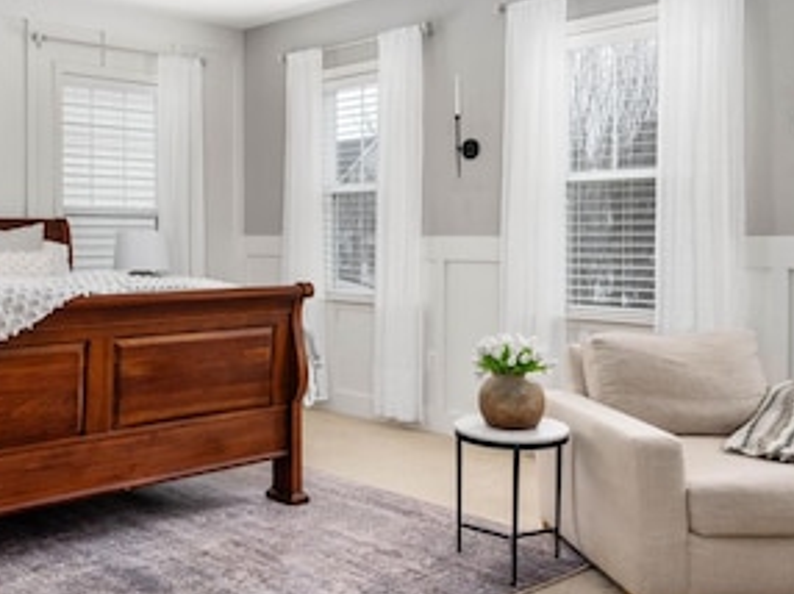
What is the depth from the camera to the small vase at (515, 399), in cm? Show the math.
Edges: (477, 402), (545, 402)
Actual size across the line of sight ≈ 23.2 cm
Size in the image = 545 - 477 = 68 px
Focal length ≈ 950 px
Depth = focal length · actual size / size in the image = 950 · 23.2 / 68 = 324.1 cm
